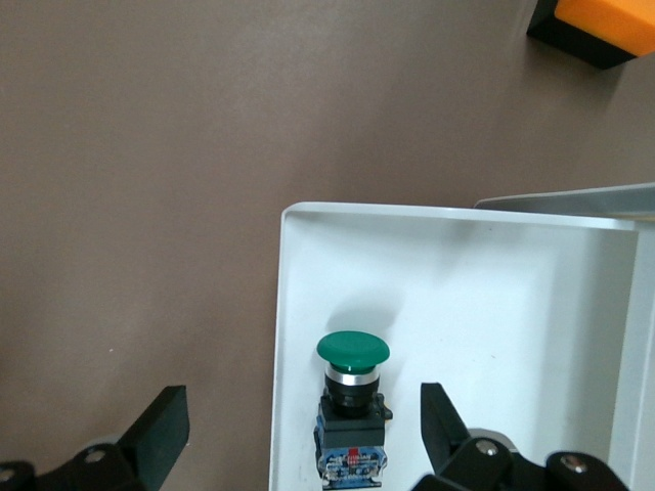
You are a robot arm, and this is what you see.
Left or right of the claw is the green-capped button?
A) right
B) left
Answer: A
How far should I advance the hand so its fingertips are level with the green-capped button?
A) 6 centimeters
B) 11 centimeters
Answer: A
